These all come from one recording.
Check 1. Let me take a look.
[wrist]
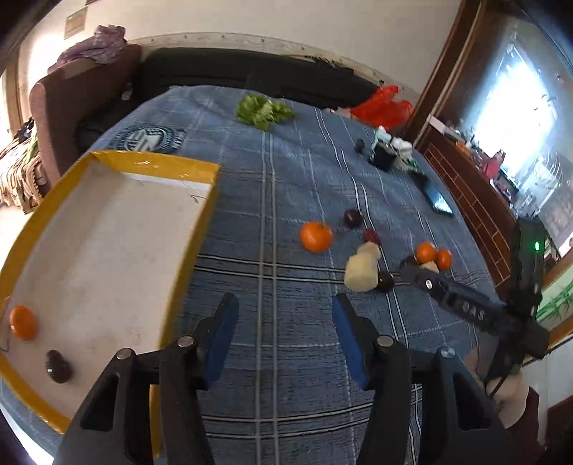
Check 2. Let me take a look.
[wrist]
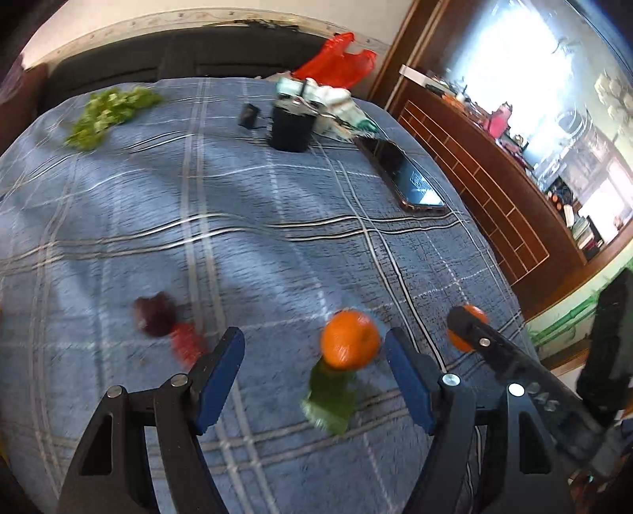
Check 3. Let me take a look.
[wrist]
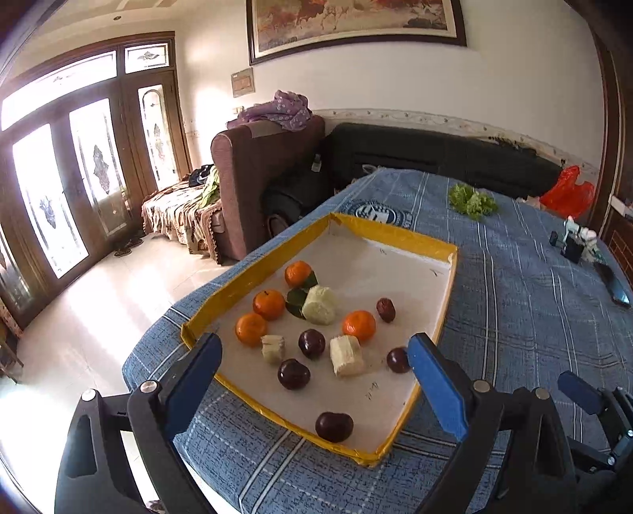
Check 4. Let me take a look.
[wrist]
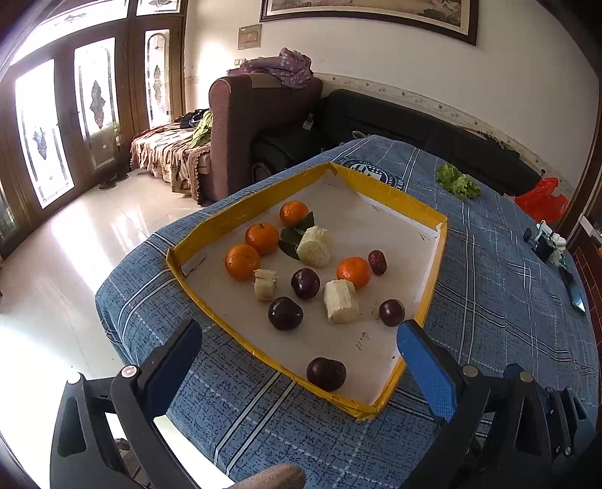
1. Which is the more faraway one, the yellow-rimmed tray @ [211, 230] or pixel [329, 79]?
Pixel [329, 79].
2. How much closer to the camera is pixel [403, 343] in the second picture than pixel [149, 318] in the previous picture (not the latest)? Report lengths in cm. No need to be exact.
121 cm.
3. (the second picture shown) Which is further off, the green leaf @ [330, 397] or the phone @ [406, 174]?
The phone.
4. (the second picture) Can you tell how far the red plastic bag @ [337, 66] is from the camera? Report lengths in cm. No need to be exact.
76 cm.
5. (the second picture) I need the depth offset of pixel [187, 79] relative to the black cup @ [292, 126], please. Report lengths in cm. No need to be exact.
9 cm.
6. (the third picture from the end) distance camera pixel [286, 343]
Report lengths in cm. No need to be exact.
15 cm.
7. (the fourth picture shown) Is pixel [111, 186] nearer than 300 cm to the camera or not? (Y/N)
Y.
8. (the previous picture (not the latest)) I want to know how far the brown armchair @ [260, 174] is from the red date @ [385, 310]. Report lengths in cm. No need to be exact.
133 cm.
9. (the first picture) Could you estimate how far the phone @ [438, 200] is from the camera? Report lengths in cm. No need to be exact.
44 cm.
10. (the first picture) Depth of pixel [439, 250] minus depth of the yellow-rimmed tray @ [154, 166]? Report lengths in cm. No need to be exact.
6 cm.
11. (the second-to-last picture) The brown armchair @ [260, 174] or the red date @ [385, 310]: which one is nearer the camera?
The red date.
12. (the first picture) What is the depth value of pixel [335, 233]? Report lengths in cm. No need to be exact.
29 cm.
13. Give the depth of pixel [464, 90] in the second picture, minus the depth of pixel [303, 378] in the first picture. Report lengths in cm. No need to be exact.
61 cm.
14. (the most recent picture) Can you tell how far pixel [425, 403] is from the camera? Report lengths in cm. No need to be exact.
15 cm.
